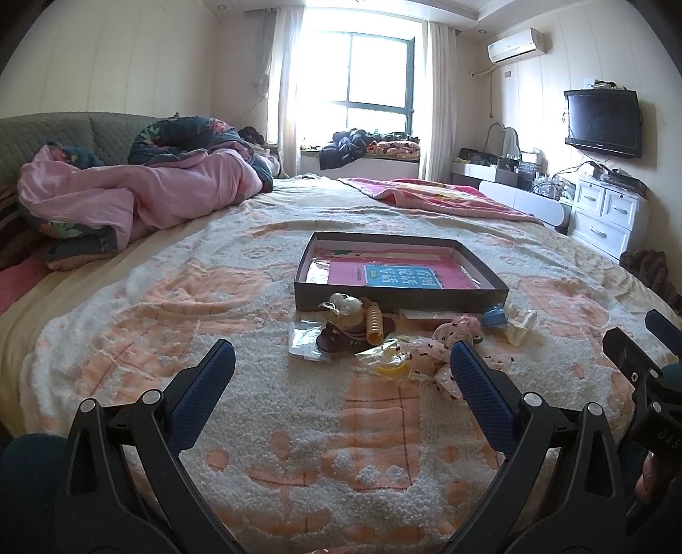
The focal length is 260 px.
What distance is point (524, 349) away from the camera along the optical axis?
24.4 centimetres

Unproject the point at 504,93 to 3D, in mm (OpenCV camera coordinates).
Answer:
(1891, -2045, 2055)

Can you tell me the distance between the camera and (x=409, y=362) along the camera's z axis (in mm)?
215

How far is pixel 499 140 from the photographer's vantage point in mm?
2442

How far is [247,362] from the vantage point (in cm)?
23.2

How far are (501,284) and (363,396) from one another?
27.6cm

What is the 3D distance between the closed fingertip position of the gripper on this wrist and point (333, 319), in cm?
18.2

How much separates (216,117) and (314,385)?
10.580ft

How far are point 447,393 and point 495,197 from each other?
242.6cm

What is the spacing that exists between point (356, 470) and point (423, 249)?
0.453 meters

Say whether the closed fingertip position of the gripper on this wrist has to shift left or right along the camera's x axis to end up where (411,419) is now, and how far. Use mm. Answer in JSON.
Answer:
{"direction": "right", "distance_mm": 57}

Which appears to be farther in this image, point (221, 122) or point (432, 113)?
point (432, 113)

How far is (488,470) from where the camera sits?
128 millimetres

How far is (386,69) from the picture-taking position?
2.824 metres

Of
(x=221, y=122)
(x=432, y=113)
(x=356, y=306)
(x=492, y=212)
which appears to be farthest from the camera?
(x=432, y=113)

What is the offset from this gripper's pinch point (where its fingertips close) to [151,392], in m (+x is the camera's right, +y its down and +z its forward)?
(-0.060, 0.004, -0.069)

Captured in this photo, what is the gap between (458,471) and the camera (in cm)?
13.3

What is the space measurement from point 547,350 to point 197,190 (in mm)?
932

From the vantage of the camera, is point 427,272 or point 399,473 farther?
point 427,272

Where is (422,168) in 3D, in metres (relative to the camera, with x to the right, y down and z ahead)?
(0.962, -1.207, 2.796)

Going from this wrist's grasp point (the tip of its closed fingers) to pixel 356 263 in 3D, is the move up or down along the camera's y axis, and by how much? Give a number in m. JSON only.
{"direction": "up", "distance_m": 0.050}

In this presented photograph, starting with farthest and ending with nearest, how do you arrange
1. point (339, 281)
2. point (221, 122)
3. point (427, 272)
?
1. point (221, 122)
2. point (427, 272)
3. point (339, 281)

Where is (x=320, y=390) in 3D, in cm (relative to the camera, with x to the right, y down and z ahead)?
(-1.7, 10.0, 20.4)

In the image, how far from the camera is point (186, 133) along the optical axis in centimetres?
102.4

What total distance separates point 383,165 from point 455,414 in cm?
300.3

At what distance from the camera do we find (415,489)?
126 mm
